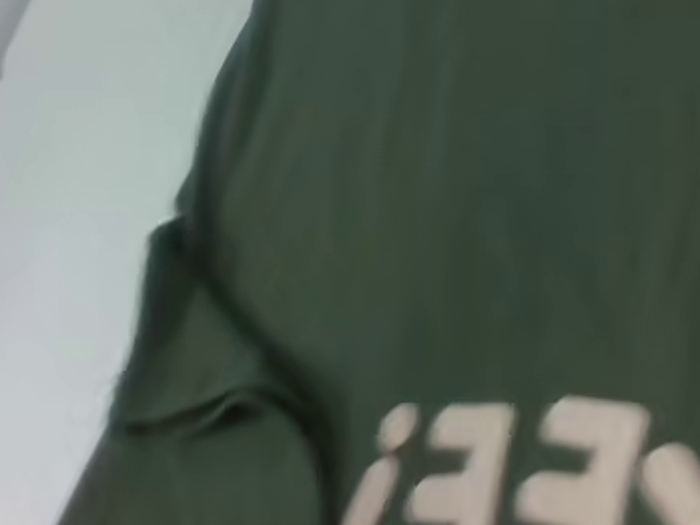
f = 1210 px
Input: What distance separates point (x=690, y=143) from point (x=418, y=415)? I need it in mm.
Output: 111 mm
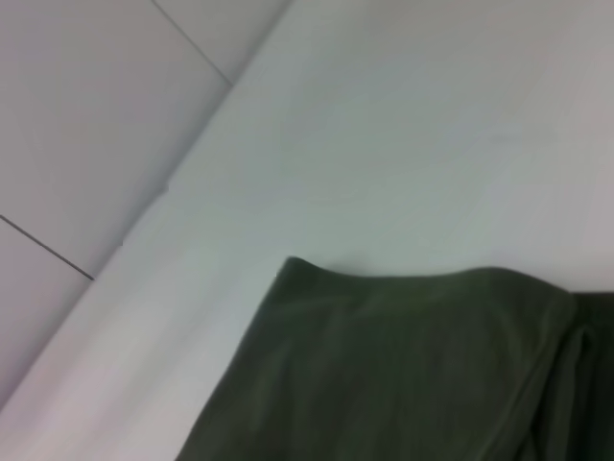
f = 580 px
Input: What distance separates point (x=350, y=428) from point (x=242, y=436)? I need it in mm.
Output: 92 mm
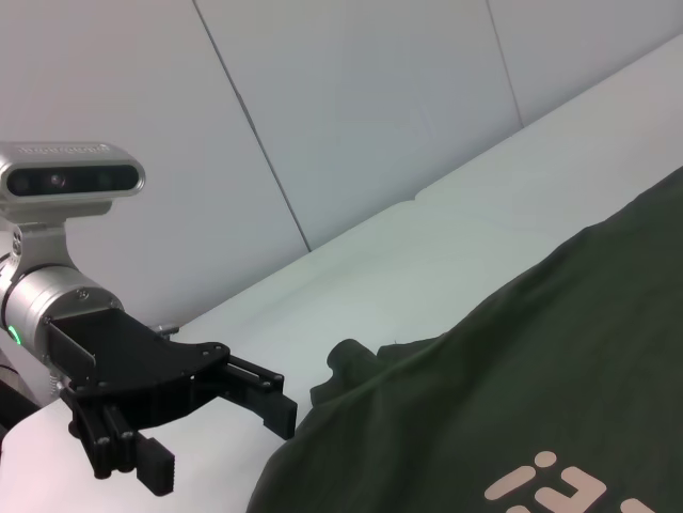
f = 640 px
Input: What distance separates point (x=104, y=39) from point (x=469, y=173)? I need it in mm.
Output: 486 mm
